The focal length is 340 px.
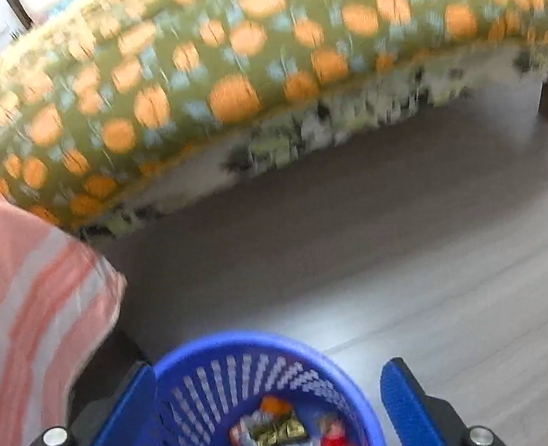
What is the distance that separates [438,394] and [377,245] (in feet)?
0.922

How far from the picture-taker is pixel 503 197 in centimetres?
58.0

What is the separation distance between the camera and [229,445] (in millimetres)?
414

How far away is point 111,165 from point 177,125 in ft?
0.305

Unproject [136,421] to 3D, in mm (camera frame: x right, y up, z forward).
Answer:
(-42, -58, 83)

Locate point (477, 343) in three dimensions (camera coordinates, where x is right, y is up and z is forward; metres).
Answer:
(0.326, -0.177, 0.444)

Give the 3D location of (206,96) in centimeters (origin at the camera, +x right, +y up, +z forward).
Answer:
(-7.0, 13.8, 34.2)

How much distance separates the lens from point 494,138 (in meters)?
0.676

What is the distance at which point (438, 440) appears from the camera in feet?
0.208

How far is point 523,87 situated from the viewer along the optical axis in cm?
76.4

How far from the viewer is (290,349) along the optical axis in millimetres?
270

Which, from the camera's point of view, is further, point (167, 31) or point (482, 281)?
point (482, 281)

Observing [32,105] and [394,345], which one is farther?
[394,345]

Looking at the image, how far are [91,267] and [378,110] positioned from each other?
0.496 meters

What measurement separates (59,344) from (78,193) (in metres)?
0.187

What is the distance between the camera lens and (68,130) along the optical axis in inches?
13.65

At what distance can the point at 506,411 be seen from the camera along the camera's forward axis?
365 millimetres

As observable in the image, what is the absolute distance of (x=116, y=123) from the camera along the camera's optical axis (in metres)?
0.347

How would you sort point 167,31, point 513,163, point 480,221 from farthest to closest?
point 513,163 > point 480,221 > point 167,31

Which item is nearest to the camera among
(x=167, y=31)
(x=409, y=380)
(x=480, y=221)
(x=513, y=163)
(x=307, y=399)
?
(x=409, y=380)

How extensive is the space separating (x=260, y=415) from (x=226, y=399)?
6.8 cm

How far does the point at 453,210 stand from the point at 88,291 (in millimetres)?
634
